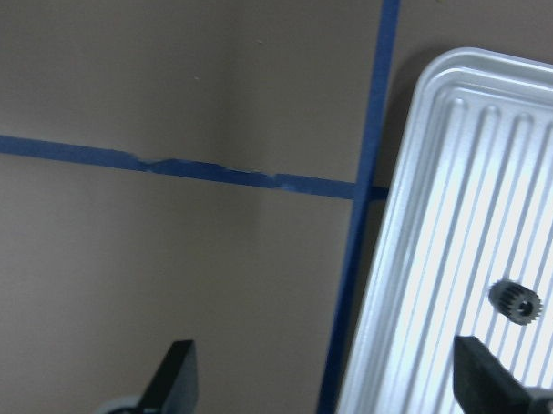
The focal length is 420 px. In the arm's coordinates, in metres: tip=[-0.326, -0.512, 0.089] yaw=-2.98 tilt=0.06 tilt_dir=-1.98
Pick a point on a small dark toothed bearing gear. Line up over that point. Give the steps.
Small dark toothed bearing gear: at (512, 299)
Going straight down, the gripper lands at: (306, 281)
Gap right in the image: about 0.121 m
Gap up in the image: about -0.012 m
Image right, in the arm's axes = (cos(yaw), sin(yaw)) = (cos(-2.98), sin(-2.98)) = (-0.987, -0.161)
Image up, in the arm's axes = (-sin(yaw), cos(yaw)) = (0.161, -0.987)
Move = gap right * image right + gap up * image up = 0.121 * (-0.987, -0.161) + (-0.012) * (0.161, -0.987) = (-0.121, -0.008) m
Target = tip + move = (-0.326, -0.512) + (-0.121, -0.008) = (-0.447, -0.520) m
Length of the move = sqrt((-0.121)^2 + (-0.008)^2) = 0.121 m
Lined up already (within 0.02 m)? 0.121 >= 0.02, so no
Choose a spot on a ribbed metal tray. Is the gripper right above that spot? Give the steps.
Ribbed metal tray: at (484, 207)
Going straight down, the gripper lands at: (306, 281)
Gap right in the image: about 0.106 m
Gap up in the image: about 0.043 m
Image right, in the arm's axes = (cos(yaw), sin(yaw)) = (cos(-2.98), sin(-2.98)) = (-0.987, -0.161)
Image up, in the arm's axes = (-sin(yaw), cos(yaw)) = (0.161, -0.987)
Move = gap right * image right + gap up * image up = 0.106 * (-0.987, -0.161) + 0.043 * (0.161, -0.987) = (-0.098, -0.060) m
Target = tip + move = (-0.326, -0.512) + (-0.098, -0.060) = (-0.424, -0.572) m
Length of the move = sqrt((-0.098)^2 + (-0.060)^2) = 0.115 m
Lined up (within 0.02 m)? 0.115 >= 0.02, so no
